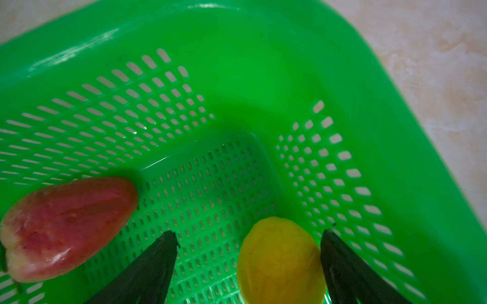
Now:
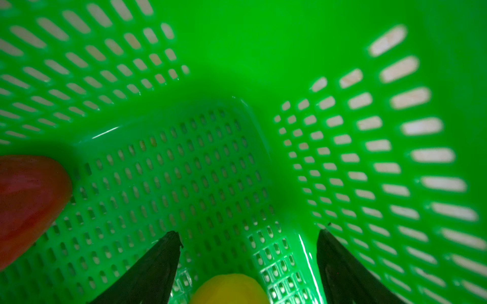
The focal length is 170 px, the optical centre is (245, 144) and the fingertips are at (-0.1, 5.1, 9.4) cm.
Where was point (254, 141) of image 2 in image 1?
[262, 164]
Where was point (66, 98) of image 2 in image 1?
[141, 140]
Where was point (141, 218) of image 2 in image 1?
[180, 222]
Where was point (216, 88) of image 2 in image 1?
[233, 125]
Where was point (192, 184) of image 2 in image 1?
[217, 197]
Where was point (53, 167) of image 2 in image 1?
[129, 185]
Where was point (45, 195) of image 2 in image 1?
[125, 202]
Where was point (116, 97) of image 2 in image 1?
[168, 137]
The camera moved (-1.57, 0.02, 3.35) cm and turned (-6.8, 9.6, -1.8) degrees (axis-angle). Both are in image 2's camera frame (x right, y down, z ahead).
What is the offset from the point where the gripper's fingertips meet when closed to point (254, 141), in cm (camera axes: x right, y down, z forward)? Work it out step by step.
In image 1: (262, 164)
Lens distortion: small
Without the rotation = (262, 164) rotated by (6.8, -9.6, 1.8) degrees = (233, 144)
Shift in x = 233 - 254 = -21 px
Pixels from centre = 233 - 245 = -12 px
Depth = (focal length · move right - pixels from centre · move ahead) / shift = (170 · (-1.57) - (-12) · 3.35) / (-21) = (-266.9 - (-40.2)) / (-21) = -226.7 / (-21) = 10.8 cm
Right of the camera = (x - centre x) · depth / focal length = (254 - 245) · 10.8 / 170 = 0.6 cm
Down from the camera = (y - centre y) · depth / focal length = (141 - 144) · 10.8 / 170 = -0.2 cm
From the fingertips = (right, down, depth) - fingertips = (0.6, -0.2, 10.8) - (-0.1, 5.1, 9.4) = (0.7, -5.3, 1.4) cm
Between the fingers? no
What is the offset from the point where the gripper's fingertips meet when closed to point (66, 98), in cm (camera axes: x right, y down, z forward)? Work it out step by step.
In image 1: (141, 140)
Lens distortion: small
Without the rotation = (141, 140) rotated by (6.8, -9.6, 1.8) degrees = (96, 113)
Shift in x = 96 - 66 = 30 px
Pixels from centre = 96 - 245 = -149 px
Depth = (focal length · move right - pixels from centre · move ahead) / shift = (170 · (-1.57) - (-149) · 3.35) / 30 = (-266.9 - (-499.15)) / 30 = 232.25 / 30 = 7.7 cm
Right of the camera = (x - centre x) · depth / focal length = (66 - 245) · 7.7 / 170 = -8.1 cm
Down from the camera = (y - centre y) · depth / focal length = (98 - 144) · 7.7 / 170 = -2.1 cm
From the fingertips = (right, down, depth) - fingertips = (-8.1, -2.1, 7.7) - (-0.1, 5.1, 9.4) = (-8.0, -7.2, -1.7) cm
Between the fingers? no
